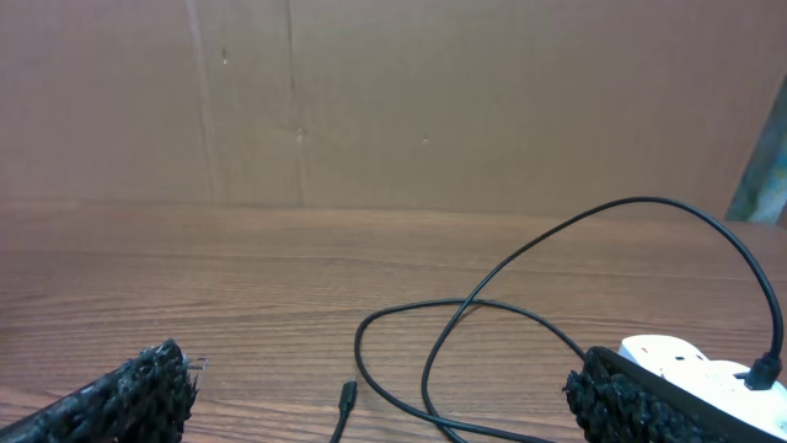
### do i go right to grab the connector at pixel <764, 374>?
Yes

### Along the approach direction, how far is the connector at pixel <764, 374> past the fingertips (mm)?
117

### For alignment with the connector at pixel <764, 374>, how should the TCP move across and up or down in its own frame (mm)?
right 235 / down 122

